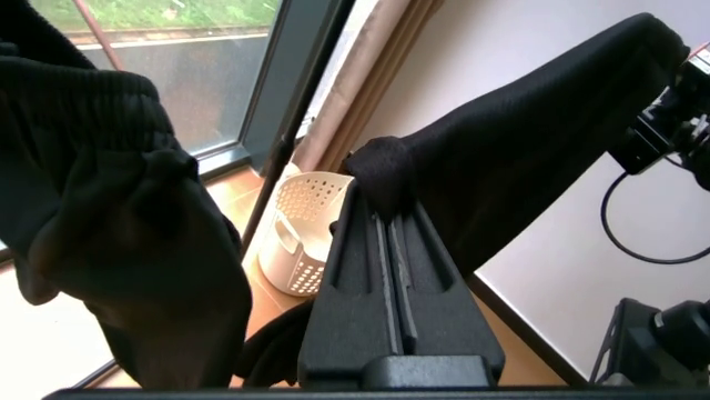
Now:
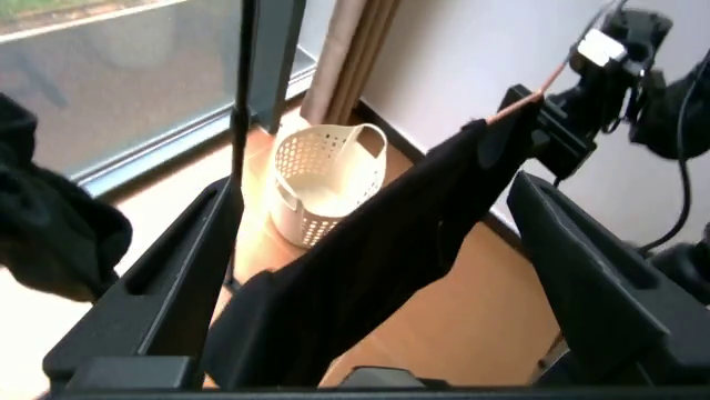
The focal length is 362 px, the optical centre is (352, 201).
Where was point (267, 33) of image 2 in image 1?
[277, 80]
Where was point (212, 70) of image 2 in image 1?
[216, 108]
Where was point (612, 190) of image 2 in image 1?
[586, 254]
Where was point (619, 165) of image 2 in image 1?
[592, 230]
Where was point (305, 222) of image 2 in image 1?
[301, 267]
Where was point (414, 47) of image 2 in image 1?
[408, 109]
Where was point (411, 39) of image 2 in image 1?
[406, 101]
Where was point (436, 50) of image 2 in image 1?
[429, 114]
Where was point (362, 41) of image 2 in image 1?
[364, 98]
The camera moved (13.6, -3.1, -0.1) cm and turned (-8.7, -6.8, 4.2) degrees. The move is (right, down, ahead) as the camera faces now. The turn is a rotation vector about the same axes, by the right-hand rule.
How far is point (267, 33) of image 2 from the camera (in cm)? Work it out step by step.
In image 1: (277, 80)
Lens distortion: small
Without the rotation = (277, 80) rotated by (8.7, 6.8, -4.2) degrees = (307, 23)
Parallax in x = 307 − 267 = 40 px
Pixels from centre = 307 − 352 = -45 px
Depth = (focal length × move right − pixels from centre × move ahead) / parallax = (362 × 13.6 − (-45) × (-0.1)) / 40 = (4923.2 − 4.5) / 40 = 4918.7 / 40 = 123.0 cm
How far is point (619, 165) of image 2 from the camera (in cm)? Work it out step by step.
In image 1: (592, 230)
Lens distortion: small
Without the rotation = (592, 230) rotated by (8.7, 6.8, -4.2) degrees = (660, 154)
Parallax in x = 660 − 619 = 41 px
Pixels from centre = 660 − 352 = 308 px
Depth = (focal length × move right − pixels from centre × move ahead) / parallax = (362 × 13.6 − 308 × (-0.1)) / 41 = (4923.2 − (-30.8)) / 41 = 4954 / 41 = 120.8 cm
